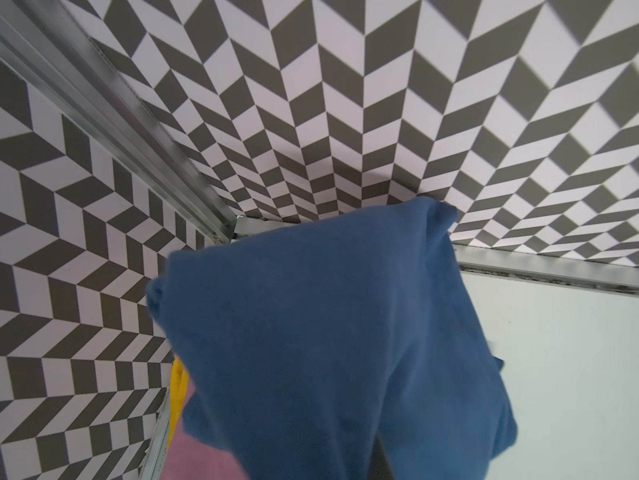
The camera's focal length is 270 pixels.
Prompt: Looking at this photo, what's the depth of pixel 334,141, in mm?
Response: 209 mm

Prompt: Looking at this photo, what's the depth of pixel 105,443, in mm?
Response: 245 mm

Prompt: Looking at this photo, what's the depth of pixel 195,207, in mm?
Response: 302 mm

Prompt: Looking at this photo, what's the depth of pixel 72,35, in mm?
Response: 163 mm

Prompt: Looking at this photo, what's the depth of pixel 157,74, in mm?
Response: 190 mm

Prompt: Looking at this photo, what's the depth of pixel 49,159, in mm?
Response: 181 mm

